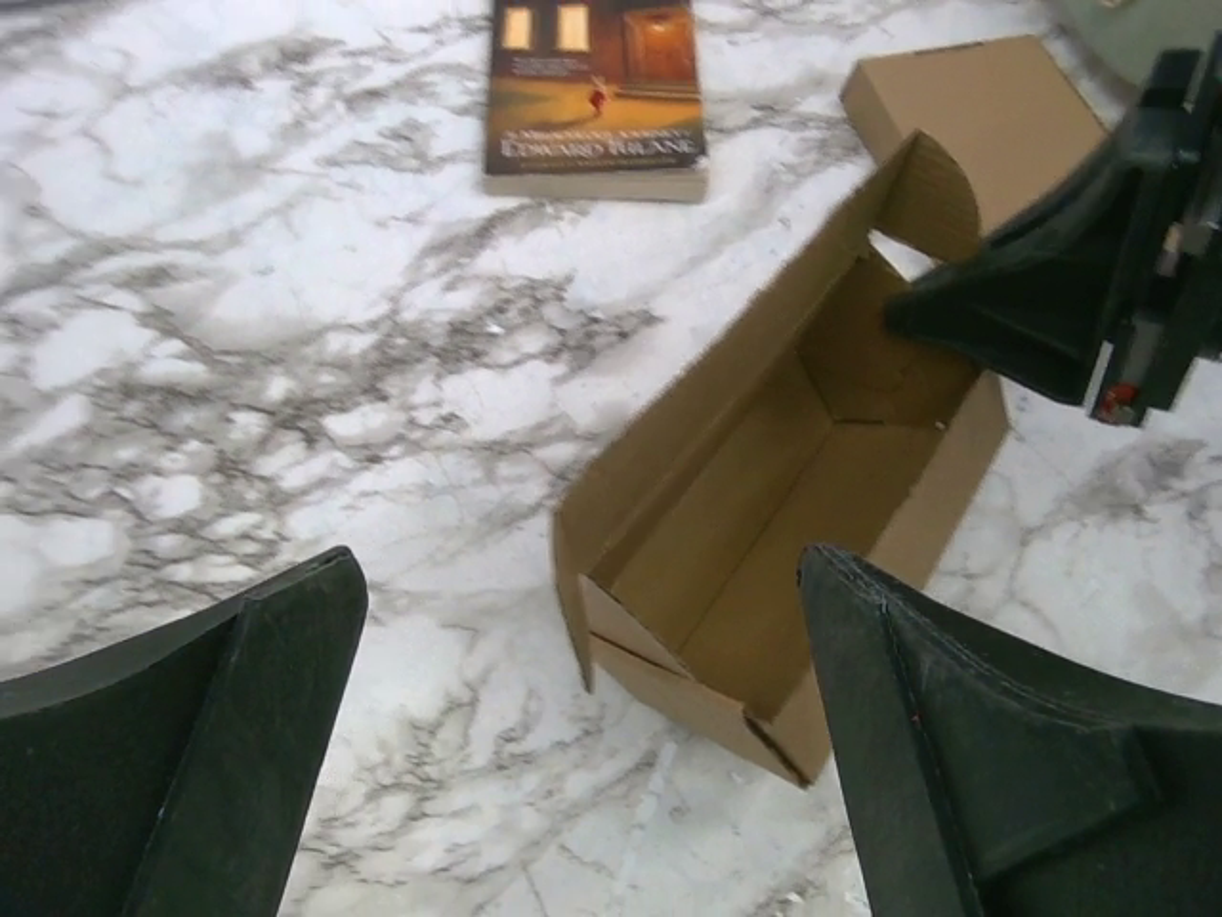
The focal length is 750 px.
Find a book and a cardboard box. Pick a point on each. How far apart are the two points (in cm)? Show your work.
Book: pixel (596, 109), depth: about 44.0 cm
Cardboard box: pixel (816, 428), depth: about 37.2 cm
Gap across the image: about 22.2 cm
Depth gap = 44.0 - 37.2 = 6.8 cm
Straight-line distance = sqrt(gap across the image^2 + depth gap^2) = sqrt(22.2^2 + 6.8^2) = 23.2 cm
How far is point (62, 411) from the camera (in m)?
0.356
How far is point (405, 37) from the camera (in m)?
0.474
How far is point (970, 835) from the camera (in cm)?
8.1
